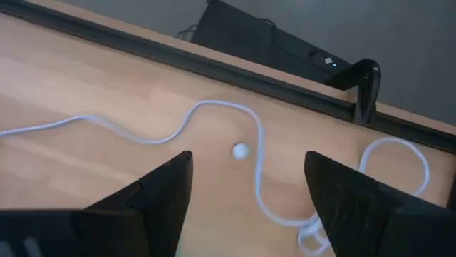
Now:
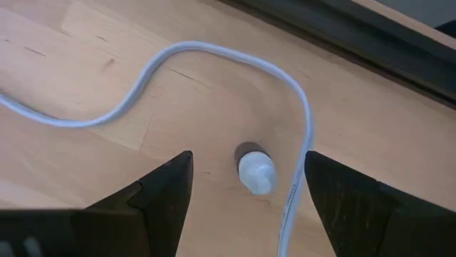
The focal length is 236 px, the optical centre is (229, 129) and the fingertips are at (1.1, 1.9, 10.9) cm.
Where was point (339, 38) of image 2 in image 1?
[274, 93]
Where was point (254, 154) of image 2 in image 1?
[239, 144]
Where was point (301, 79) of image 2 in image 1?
[257, 112]
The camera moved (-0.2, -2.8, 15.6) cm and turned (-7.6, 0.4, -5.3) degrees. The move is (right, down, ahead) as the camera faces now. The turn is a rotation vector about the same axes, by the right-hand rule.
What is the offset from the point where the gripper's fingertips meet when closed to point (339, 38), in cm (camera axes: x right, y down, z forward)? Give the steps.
In image 1: (274, 93)
Lens distortion: small
Without the rotation = (274, 93) rotated by (7.6, -0.4, 5.3) degrees = (278, 65)
Parallax in x = 278 − 339 = -61 px
Pixels from centre = 278 − 229 = 49 px
Depth = (focal length × move right − pixels from centre × move ahead) ÷ parallax = (236 × (-0.2) − 49 × 15.6) ÷ (-61) = (-47.2 − 764.4) ÷ (-61) = -811.6 ÷ (-61) = 13.3 cm
Right of the camera = (x − centre x) × depth ÷ focal length = (339 − 229) × 13.3 ÷ 236 = 6.2 cm
Down from the camera = (y − centre y) × depth ÷ focal length = (38 − 129) × 13.3 ÷ 236 = -5.1 cm
Offset = (right, down, depth) − fingertips = (6.2, -5.1, 13.3) − (1.1, 1.9, 10.9) = (5.1, -7.0, 2.4) cm
Between the fingers? no
